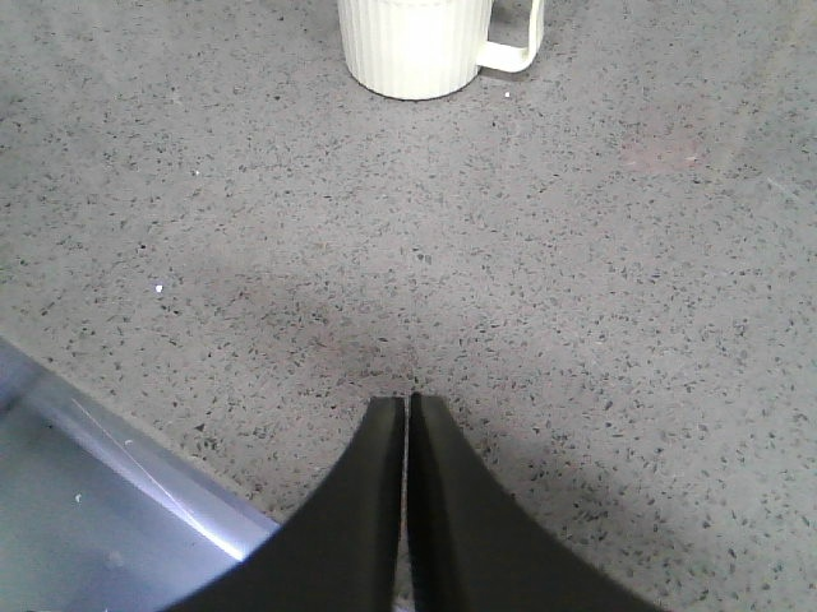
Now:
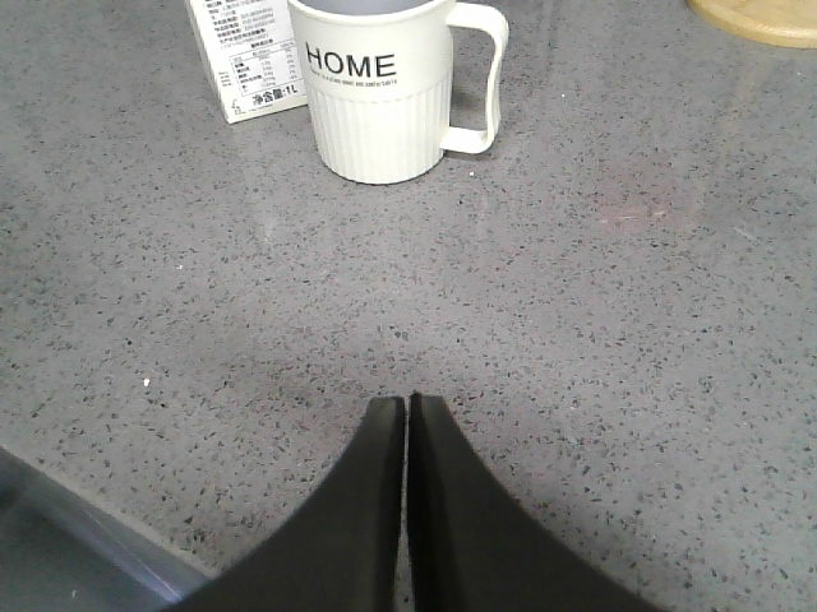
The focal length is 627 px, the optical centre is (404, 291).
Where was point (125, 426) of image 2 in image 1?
[137, 330]
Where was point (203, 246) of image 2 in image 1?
[220, 153]
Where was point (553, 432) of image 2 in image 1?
[577, 366]
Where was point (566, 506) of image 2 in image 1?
[586, 440]
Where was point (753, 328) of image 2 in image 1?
[794, 274]
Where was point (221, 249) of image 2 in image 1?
[239, 157]
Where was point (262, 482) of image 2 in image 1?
[276, 395]
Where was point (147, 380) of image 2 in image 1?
[160, 286]
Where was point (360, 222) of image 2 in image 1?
[386, 139]
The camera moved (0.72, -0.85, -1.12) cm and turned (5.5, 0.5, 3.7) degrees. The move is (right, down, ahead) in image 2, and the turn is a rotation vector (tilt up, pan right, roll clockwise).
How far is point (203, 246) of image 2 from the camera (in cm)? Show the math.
Match in image 1: (220, 153)
Lens distortion: small
Without the rotation = (220, 153) rotated by (-5.5, -0.5, -3.7) degrees = (210, 227)
Disparity in y = 227 − 246 = -19 px
Pixels from centre = 227 − 291 = -64 px
Depth = (focal length × move down − pixels from centre × move ahead) / disparity = (627 × (-0.85) − (-64) × (-1.12)) / (-19) = (-532.95 − 71.68) / (-19) = -604.63 / (-19) = 31.8 cm
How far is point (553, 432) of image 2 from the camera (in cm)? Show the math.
Match in image 1: (577, 366)
Lens distortion: small
Without the rotation = (577, 366) rotated by (-5.5, -0.5, -3.7) degrees = (580, 416)
Disparity in x = 580 − 553 = 27 px
Pixels from centre = 580 − 404 = 176 px
Depth = (focal length × move right − pixels from centre × move ahead) / disparity = (627 × 0.72 − 176 × (-1.12)) / 27 = (451.44 − (-197.12)) / 27 = 648.56 / 27 = 24.0 cm
